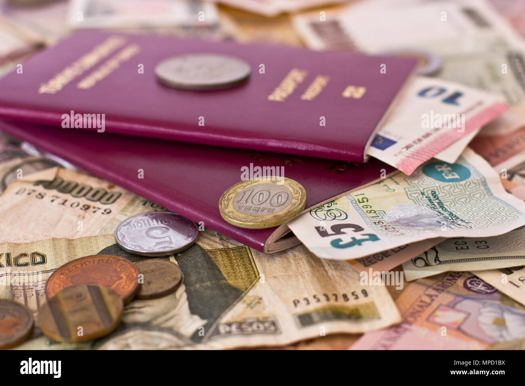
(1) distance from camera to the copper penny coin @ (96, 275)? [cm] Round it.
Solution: Roughly 20 centimetres from the viewpoint.
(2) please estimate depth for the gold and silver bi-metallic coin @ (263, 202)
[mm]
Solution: It's 212 millimetres away.
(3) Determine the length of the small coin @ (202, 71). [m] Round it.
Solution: Roughly 0.03 metres.
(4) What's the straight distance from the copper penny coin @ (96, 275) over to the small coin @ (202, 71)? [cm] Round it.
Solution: 9 centimetres
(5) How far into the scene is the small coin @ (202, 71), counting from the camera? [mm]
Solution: 271 millimetres or so.
